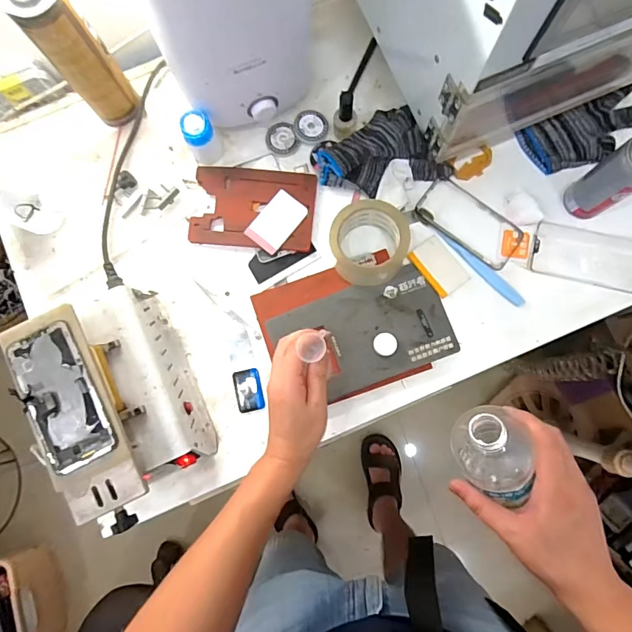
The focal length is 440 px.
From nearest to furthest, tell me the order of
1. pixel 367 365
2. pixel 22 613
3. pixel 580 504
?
pixel 580 504 < pixel 367 365 < pixel 22 613

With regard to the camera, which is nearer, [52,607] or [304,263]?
[304,263]

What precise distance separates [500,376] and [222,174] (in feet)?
3.307

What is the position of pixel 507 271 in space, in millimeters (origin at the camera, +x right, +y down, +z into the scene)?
(252, -59, 579)

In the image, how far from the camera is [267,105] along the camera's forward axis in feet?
1.846

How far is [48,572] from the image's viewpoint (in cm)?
114.6

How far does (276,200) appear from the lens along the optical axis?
1.936ft

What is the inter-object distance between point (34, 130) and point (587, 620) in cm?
83.0

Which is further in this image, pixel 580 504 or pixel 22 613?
pixel 22 613

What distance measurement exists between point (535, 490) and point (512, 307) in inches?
10.62

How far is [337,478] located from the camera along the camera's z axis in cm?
124.0

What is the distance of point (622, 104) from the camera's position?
1.964ft

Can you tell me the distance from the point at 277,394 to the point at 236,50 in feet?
1.219

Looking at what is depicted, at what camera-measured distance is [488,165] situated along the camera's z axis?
0.599 meters

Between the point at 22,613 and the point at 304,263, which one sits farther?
the point at 22,613

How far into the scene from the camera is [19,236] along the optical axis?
59.4cm

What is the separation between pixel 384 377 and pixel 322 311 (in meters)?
0.115

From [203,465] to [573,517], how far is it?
0.408 m

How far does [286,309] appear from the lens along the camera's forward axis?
57.5 cm

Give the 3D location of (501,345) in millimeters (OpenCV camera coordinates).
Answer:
(240, 38, 568)

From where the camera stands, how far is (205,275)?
594 mm

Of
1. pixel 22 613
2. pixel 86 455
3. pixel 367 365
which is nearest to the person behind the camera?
pixel 86 455

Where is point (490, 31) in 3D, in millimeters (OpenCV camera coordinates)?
(147, -240, 369)
